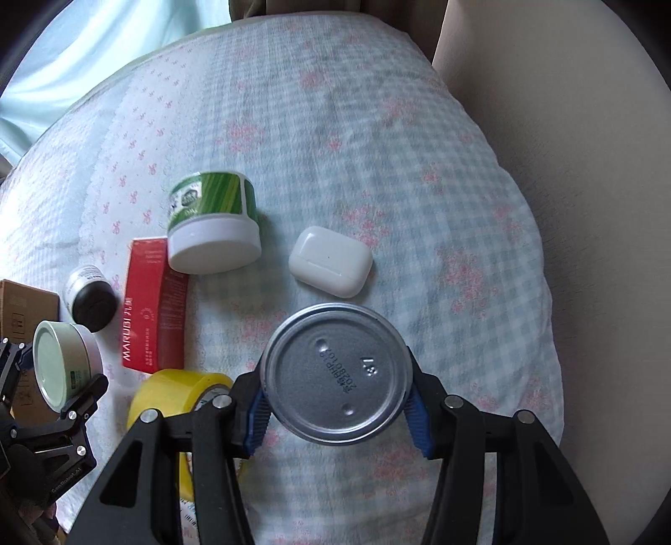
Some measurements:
Estimate the distance from the camera to the surface at 357,208.
Options: 8.1 inches | 12.2 inches | 5.3 inches
8.1 inches

distance camera the surface at 452,111
Options: 5.4 inches | 2.9 inches | 9.9 inches
9.9 inches

farther from camera: the surface at 204,267 or the surface at 354,366?
Options: the surface at 354,366 | the surface at 204,267
the surface at 204,267

How far off is the surface at 193,246 from whoever took this picture?
Options: 8.5 inches | 5.4 inches | 13.4 inches
5.4 inches

Could you work out the distance between the surface at 193,246 and the surface at 273,120?
Options: 4.5 inches | 6.8 inches
6.8 inches

i need the depth for the surface at 297,188
Options: 8.2 inches | 15.8 inches
8.2 inches

Depth to the surface at 273,120, please.
Options: 16.7 inches | 8.7 inches
8.7 inches

Estimate the distance that separates the surface at 204,267 and the surface at 357,208.
Options: 5.1 inches | 2.4 inches
5.1 inches

